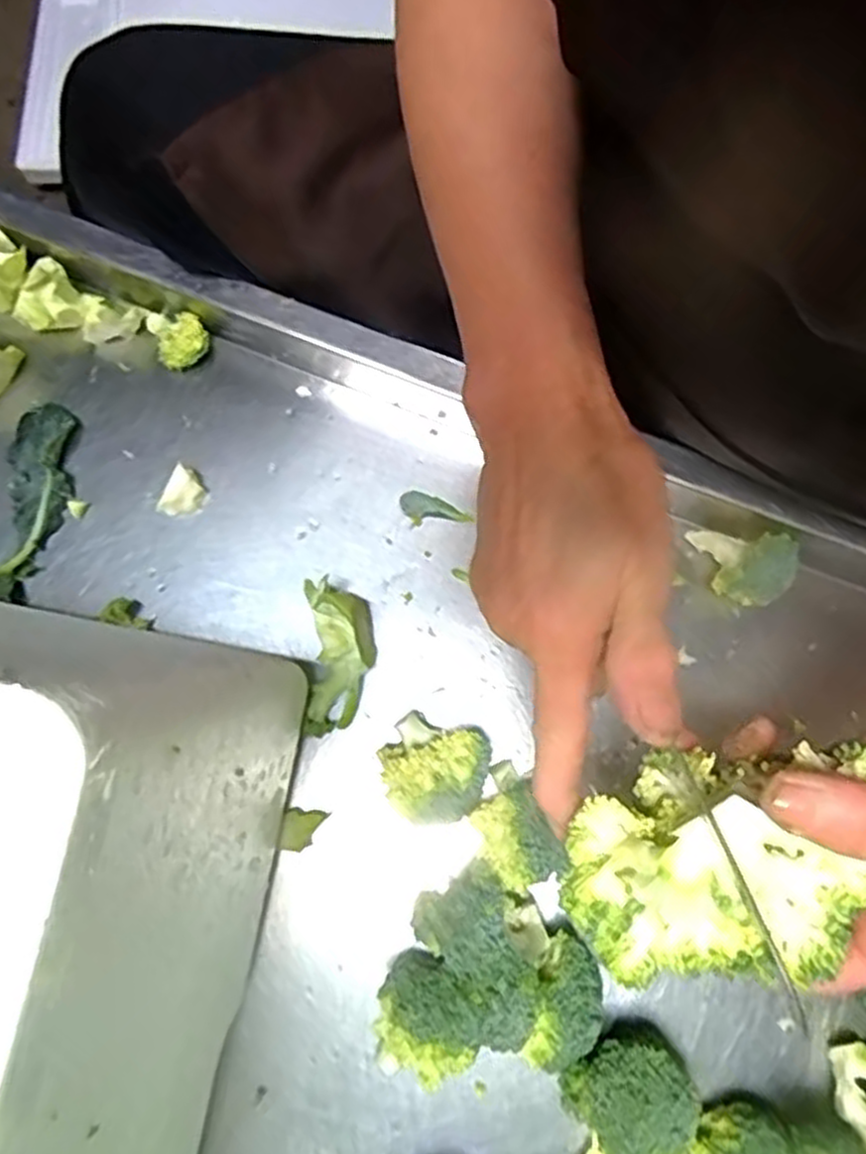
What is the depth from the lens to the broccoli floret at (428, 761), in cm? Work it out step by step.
Edges: (378, 761), (491, 761)
Physical span across the line of sight ≈ 5.6 cm
Apparent span = 491 − 378 = 113 px
Focal length ≈ 780 px
Depth = focal length × physical span / apparent span = 780 × 5.6 / 113 = 38.7 cm
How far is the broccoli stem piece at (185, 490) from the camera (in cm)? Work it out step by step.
Edges: (193, 469), (169, 517)
Physical span across the line of sight ≈ 3.0 cm
Apparent span = √((193 − 169)² + (517 − 469)²) = 54 px
Depth = focal length × physical span / apparent span = 780 × 3.0 / 54 = 43.3 cm
